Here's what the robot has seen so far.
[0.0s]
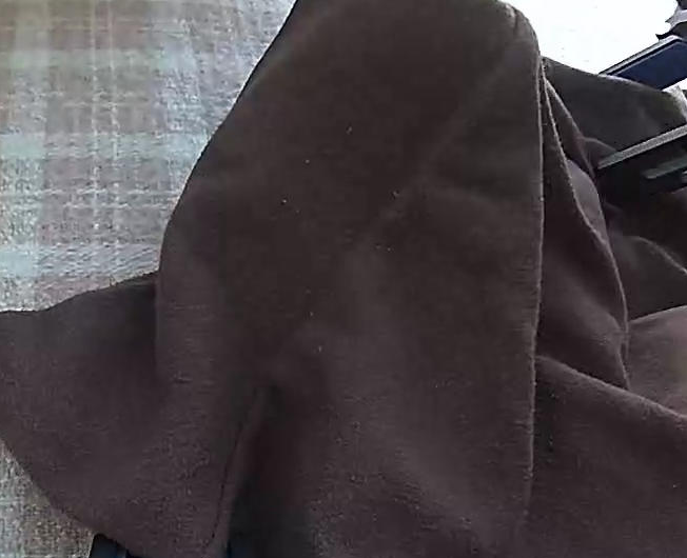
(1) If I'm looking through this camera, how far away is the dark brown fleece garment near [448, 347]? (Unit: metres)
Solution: 0.126
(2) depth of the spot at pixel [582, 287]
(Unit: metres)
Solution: 0.172
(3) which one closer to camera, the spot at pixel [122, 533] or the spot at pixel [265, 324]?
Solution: spot at pixel [122, 533]
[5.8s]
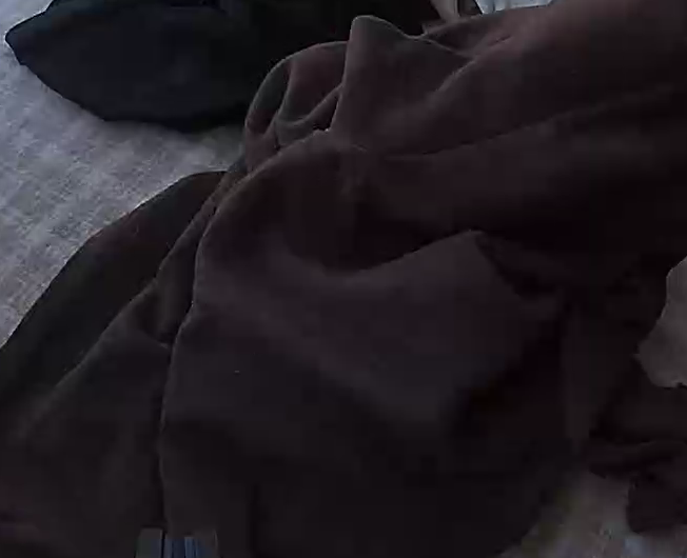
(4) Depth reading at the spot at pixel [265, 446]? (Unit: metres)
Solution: 0.233
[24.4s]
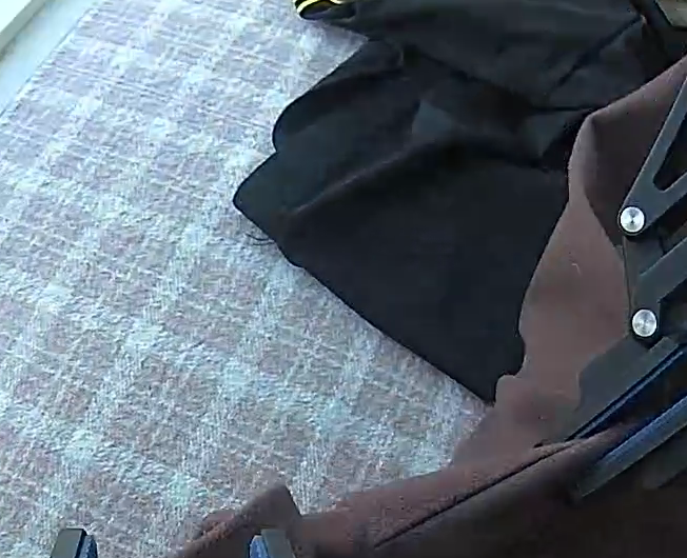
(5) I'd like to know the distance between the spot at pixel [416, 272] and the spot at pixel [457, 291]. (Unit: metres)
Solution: 0.019
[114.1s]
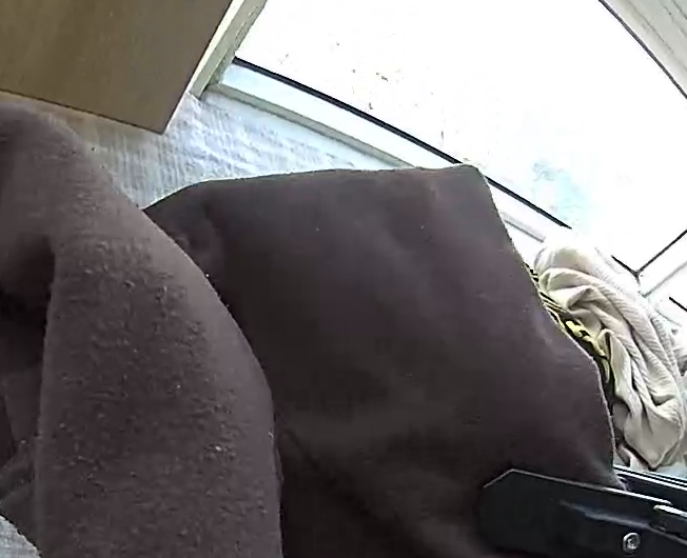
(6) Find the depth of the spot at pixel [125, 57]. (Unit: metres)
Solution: 0.469
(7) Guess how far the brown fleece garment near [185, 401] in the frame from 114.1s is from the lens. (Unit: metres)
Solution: 0.072
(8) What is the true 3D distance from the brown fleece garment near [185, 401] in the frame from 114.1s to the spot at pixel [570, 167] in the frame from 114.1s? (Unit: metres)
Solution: 0.895
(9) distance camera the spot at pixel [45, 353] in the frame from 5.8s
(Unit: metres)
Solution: 0.275
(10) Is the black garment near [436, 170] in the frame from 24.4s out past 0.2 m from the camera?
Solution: Yes
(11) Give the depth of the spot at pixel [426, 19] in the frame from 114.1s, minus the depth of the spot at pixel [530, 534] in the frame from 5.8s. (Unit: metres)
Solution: 0.402
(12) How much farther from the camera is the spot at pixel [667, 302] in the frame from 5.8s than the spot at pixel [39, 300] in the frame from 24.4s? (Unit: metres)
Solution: 0.090
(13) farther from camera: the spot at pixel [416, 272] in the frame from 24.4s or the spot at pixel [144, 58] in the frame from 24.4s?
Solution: spot at pixel [144, 58] in the frame from 24.4s
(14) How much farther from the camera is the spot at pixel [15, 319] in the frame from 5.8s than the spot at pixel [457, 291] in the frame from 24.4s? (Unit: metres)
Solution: 0.042
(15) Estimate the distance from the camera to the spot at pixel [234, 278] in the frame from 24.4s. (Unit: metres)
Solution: 0.271
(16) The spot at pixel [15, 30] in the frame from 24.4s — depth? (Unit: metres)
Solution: 0.306
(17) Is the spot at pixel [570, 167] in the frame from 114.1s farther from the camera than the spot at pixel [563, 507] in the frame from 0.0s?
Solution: Yes
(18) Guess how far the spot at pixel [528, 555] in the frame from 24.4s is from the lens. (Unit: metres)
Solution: 0.173
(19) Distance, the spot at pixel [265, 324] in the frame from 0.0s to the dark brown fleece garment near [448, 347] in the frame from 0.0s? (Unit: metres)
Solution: 0.036
